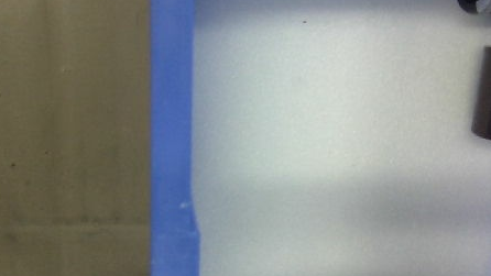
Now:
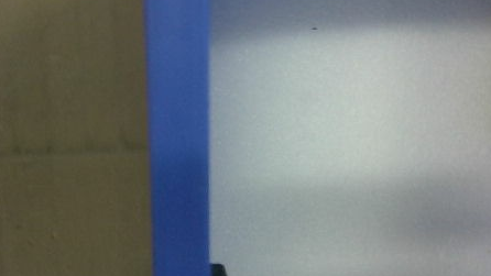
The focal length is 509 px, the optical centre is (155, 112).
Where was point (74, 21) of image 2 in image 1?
[149, 94]
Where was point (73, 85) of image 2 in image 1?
[144, 157]
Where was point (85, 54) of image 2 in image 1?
hidden
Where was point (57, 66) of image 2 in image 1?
[130, 138]
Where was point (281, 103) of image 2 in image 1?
[355, 182]
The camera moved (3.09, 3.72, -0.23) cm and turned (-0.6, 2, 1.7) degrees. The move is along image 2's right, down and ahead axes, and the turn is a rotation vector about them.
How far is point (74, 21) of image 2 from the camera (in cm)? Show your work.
In image 1: (149, 94)
Lens distortion: small
With the camera's turn undone = (149, 94) rotated by (0.6, -2, -1.7) degrees = (131, 89)
Parallax in y = 89 - 21 = 68 px
Pixels from centre = 89 - 112 = -23 px
Depth = (focal length * move down - pixels from centre * move ahead) / parallax = (509 * 3.72 - (-23) * (-0.23)) / 68 = (1893.48 - 5.29) / 68 = 1888.19 / 68 = 27.8 cm
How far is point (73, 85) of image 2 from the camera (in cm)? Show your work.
In image 1: (144, 157)
Lens distortion: small
With the camera's turn undone = (144, 157) rotated by (0.6, -2, -1.7) degrees = (127, 152)
Parallax in y = 152 - 85 = 67 px
Pixels from centre = 152 - 112 = 40 px
Depth = (focal length * move down - pixels from centre * move ahead) / parallax = (509 * 3.72 - 40 * (-0.23)) / 67 = (1893.48 - (-9.2)) / 67 = 1902.68 / 67 = 28.4 cm
